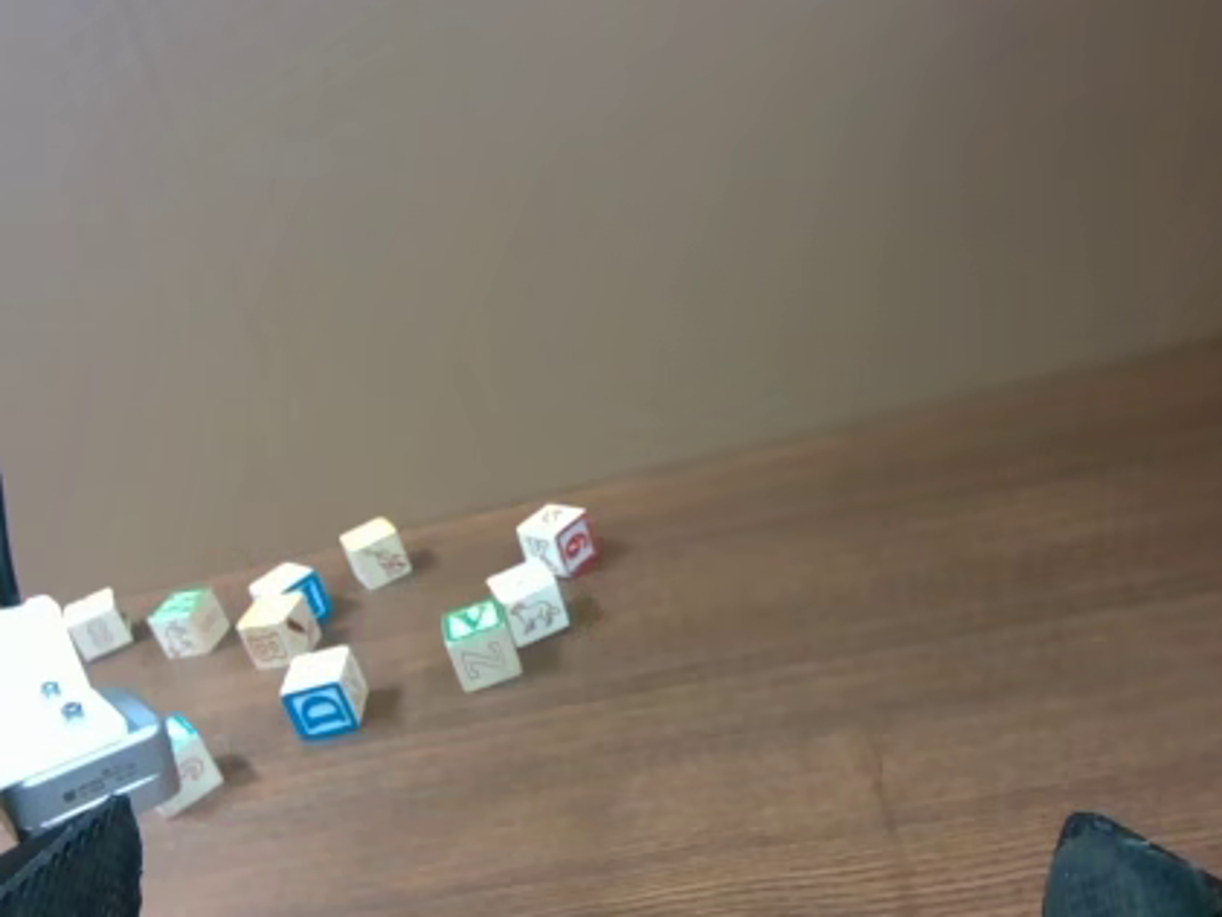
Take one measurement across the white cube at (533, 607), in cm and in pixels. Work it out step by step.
Physical size ≈ 3.9 cm
Endpoints: (514, 566), (546, 634)
Size in pixels = sqrt((546 - 514)^2 + (634 - 566)^2) = 75 px
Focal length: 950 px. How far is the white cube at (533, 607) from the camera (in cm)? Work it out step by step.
Distance from the camera = focal length * physical size / size in pixels = 950 * 3.9 / 75 = 49.4 cm
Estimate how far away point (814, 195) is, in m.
0.559
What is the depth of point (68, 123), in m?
0.538
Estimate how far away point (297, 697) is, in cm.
44.7
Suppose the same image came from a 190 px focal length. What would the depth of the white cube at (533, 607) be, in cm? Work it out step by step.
Distance from the camera = focal length * physical size / size in pixels = 190 * 3.9 / 75 = 9.9 cm
